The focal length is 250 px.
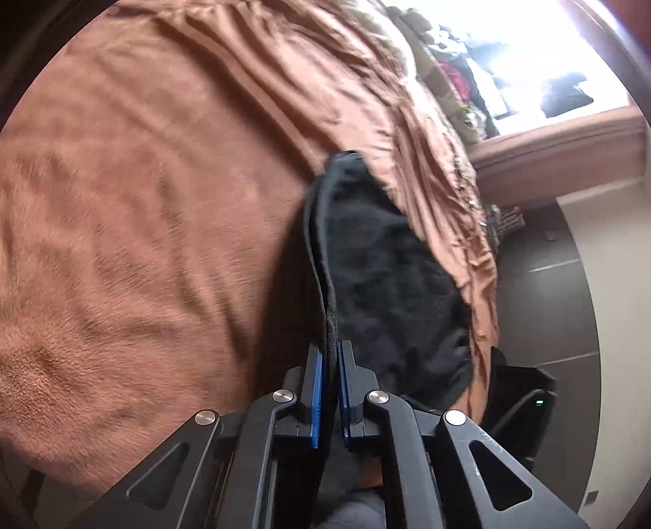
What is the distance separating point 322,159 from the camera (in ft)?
0.75

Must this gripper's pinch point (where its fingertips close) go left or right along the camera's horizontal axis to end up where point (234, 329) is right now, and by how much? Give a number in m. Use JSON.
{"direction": "left", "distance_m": 0.052}

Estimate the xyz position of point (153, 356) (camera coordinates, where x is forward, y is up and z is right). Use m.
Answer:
(0.097, -0.036, -0.084)

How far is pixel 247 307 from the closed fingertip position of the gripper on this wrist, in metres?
0.05

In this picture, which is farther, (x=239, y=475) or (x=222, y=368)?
(x=222, y=368)

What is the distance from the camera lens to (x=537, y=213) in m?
1.51

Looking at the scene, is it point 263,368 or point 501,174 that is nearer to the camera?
point 263,368

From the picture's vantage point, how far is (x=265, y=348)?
14.5 cm

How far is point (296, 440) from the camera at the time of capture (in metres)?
0.06

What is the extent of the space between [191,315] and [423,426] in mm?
118

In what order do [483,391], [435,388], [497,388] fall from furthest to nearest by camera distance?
[497,388]
[483,391]
[435,388]

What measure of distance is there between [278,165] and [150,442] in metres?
0.21

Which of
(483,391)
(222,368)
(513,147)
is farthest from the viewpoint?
(513,147)

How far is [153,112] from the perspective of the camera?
0.365 ft

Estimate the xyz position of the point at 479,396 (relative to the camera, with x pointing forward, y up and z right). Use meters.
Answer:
(0.535, -0.310, 0.414)

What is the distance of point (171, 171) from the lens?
0.12m

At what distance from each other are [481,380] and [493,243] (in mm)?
1423

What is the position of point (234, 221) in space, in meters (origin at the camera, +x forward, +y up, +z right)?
(0.150, 0.039, -0.059)

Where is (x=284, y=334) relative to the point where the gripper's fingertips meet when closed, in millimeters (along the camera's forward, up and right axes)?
(27, 1, -27)

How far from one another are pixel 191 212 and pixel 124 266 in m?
0.05

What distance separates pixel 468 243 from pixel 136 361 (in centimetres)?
75.0

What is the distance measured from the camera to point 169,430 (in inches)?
3.54

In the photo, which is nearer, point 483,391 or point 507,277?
point 483,391

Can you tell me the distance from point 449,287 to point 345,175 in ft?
0.69

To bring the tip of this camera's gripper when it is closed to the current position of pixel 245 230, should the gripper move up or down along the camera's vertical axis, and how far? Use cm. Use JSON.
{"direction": "up", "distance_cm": 6.8}

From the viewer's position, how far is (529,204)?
4.933ft

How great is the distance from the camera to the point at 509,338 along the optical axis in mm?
1368
